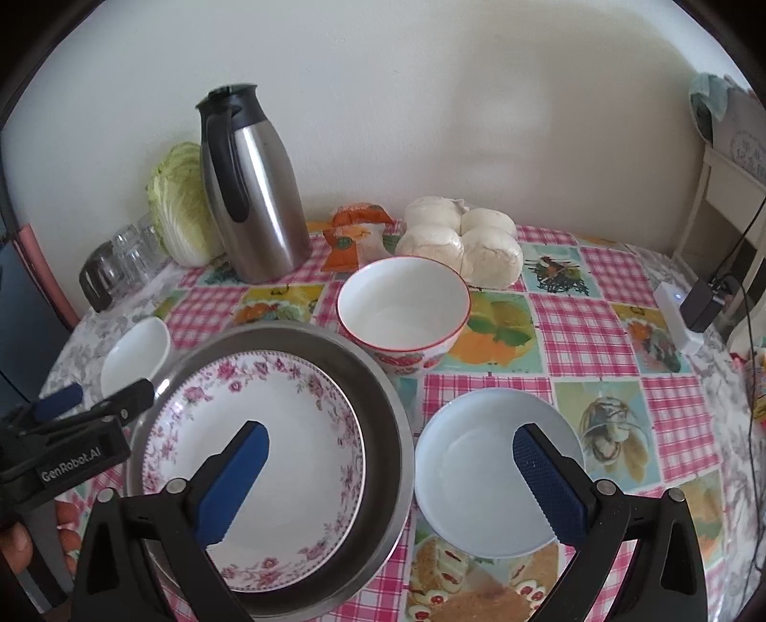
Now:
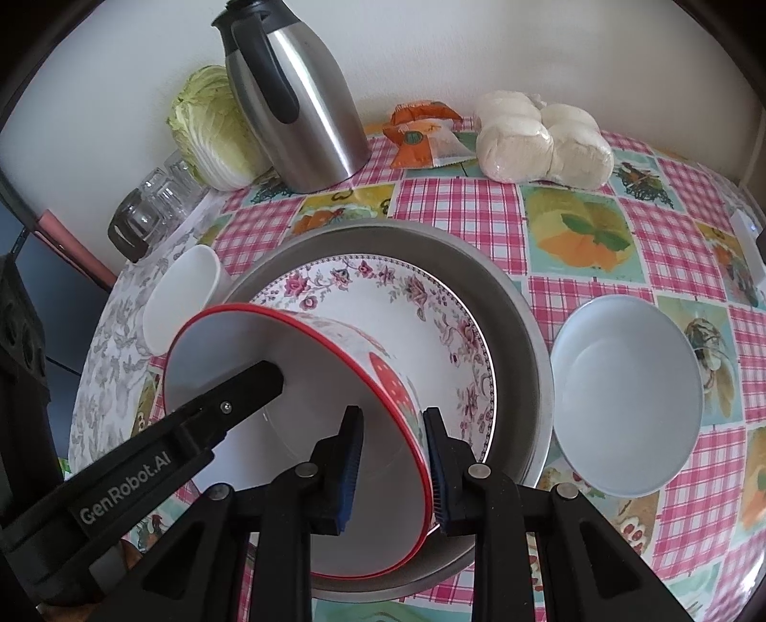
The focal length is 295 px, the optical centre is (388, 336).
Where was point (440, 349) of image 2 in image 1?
[331, 433]
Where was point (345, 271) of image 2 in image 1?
[264, 364]
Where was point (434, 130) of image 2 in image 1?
[363, 236]
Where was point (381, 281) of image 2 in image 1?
[291, 375]
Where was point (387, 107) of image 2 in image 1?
[332, 206]
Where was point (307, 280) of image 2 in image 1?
[235, 368]
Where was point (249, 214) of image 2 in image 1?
[201, 294]
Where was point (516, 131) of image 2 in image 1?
[429, 241]
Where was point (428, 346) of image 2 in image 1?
[323, 431]
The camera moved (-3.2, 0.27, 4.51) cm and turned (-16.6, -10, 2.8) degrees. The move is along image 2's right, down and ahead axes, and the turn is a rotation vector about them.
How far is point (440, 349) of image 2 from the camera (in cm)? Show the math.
In image 1: (331, 433)
Lens distortion: small
Corrected for the turn = (331, 433) rotated by (16.6, 10, -2.8) degrees = (387, 345)
Parallax in x = 387 − 440 = -53 px
Pixels from centre = 387 − 388 = -1 px
Depth = (focal length × move right − pixels from centre × move ahead) ÷ parallax = (295 × (-3.2) − (-1) × 4.51) ÷ (-53) = (-944 − (-4.51)) ÷ (-53) = -939.49 ÷ (-53) = 17.7 cm
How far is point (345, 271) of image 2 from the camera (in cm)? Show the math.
In image 1: (264, 364)
Lens distortion: too large to triangulate
Depth by eye ≈ 19.0 cm
